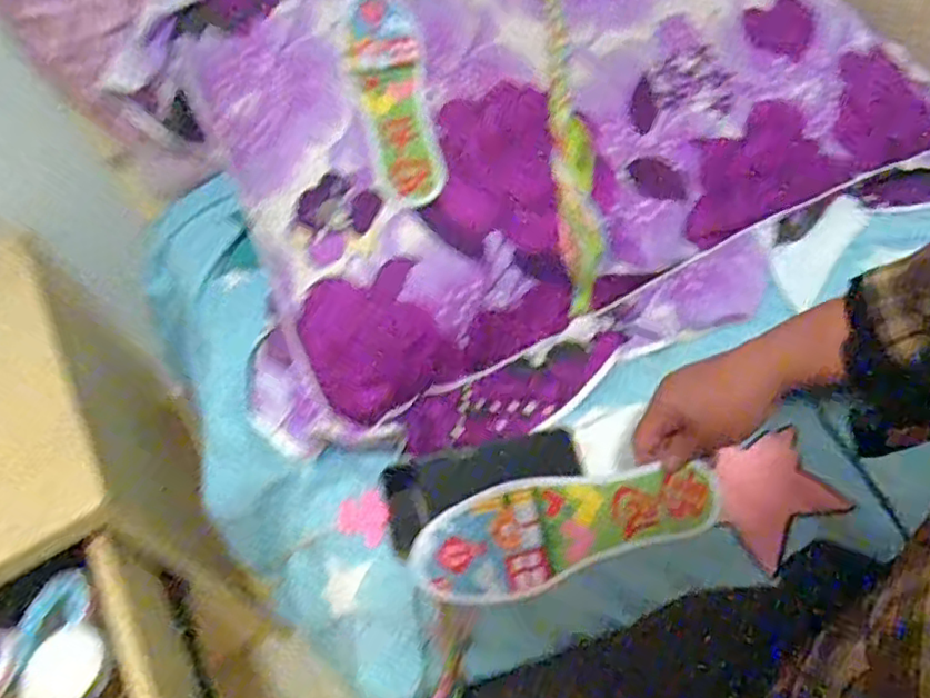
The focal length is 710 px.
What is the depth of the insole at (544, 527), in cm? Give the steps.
Edges: (416, 580), (706, 468)
True size ≈ 20.7 cm
Apparent size = √((706 − 416)² + (580 − 468)²) = 311 px
Depth = focal length × true size / apparent size = 710 × 20.7 / 311 = 47.3 cm
